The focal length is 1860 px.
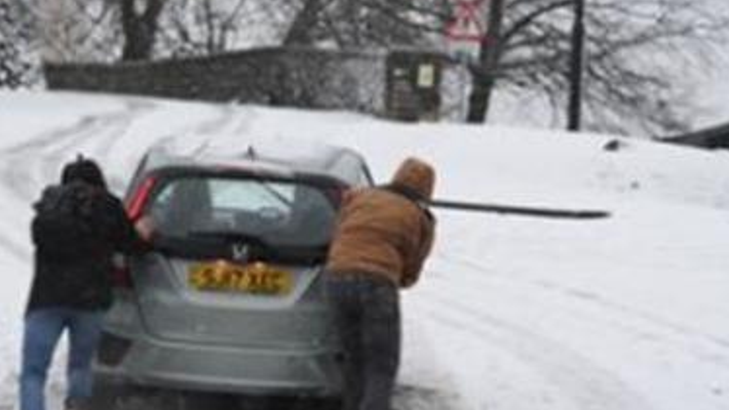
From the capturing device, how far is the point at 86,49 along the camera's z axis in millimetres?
69484

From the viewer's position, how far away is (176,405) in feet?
34.8

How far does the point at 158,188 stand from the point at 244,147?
32.3 inches

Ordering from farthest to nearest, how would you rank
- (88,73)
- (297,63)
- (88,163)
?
(88,73) → (297,63) → (88,163)

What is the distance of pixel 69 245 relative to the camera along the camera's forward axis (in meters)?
9.10

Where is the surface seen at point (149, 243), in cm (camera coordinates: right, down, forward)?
(-113, 20, 971)

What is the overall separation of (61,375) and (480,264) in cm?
711

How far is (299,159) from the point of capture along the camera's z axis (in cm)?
1056

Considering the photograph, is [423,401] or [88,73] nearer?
[423,401]

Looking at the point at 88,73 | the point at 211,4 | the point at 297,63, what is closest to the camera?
the point at 297,63

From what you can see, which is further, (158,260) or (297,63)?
(297,63)

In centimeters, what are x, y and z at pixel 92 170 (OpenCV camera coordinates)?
(-139, -17, 942)

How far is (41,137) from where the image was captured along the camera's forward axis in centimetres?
2661

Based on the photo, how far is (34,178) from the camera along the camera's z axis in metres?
21.2

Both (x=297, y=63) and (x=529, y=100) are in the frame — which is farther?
(x=529, y=100)

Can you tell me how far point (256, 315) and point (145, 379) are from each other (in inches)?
26.9

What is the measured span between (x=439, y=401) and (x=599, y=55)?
4090 cm

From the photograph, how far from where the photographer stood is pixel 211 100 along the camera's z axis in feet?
146

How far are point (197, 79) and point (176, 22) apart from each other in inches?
772

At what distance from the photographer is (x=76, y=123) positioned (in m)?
29.7

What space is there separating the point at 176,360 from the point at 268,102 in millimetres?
32592

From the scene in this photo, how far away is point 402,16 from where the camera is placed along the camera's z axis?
4982 centimetres

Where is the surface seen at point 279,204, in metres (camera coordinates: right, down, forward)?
(-0.47, -0.01, 10.26)
